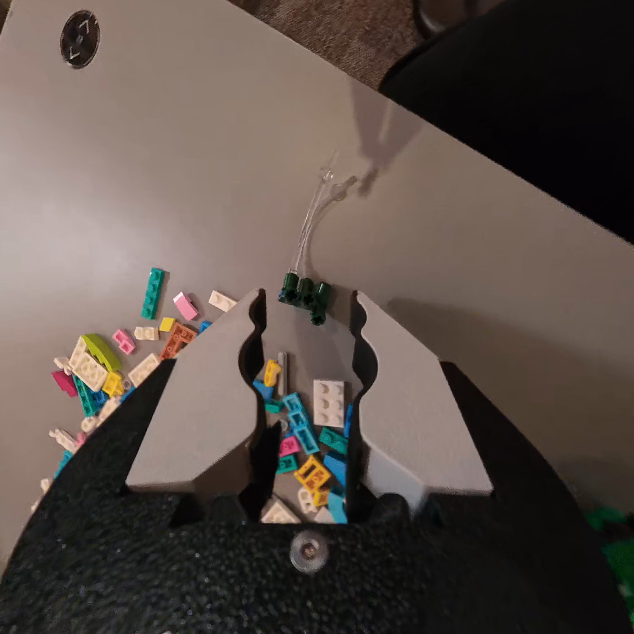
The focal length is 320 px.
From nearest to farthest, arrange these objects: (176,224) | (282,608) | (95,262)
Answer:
1. (282,608)
2. (176,224)
3. (95,262)

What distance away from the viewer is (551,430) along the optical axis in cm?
14.4

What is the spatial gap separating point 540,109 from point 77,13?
0.325m

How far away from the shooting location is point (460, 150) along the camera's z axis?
5.97 inches

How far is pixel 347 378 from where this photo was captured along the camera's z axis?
170 mm

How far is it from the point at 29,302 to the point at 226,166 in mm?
188

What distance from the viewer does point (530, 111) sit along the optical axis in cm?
25.1

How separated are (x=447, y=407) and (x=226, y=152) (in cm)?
17.8

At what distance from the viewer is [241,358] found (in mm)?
94

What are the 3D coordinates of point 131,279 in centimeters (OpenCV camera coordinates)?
(-12.2, -2.4, 20.8)

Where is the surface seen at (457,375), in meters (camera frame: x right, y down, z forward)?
(0.038, 0.016, 0.090)

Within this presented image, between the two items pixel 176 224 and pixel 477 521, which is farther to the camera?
pixel 176 224

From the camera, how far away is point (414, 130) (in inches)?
6.17

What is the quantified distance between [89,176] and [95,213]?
0.082 feet

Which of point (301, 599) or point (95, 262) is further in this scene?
point (95, 262)

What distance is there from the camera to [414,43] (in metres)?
0.800

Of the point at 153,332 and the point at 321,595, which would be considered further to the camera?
the point at 153,332

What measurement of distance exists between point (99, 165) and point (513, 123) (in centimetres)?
29.9

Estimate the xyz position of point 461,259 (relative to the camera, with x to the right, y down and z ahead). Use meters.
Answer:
(0.066, -0.026, 0.153)

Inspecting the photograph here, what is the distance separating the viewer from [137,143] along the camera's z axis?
0.203 meters

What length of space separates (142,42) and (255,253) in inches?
5.92

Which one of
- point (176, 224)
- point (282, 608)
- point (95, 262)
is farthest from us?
point (95, 262)

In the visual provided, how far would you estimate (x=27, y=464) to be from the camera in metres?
0.245
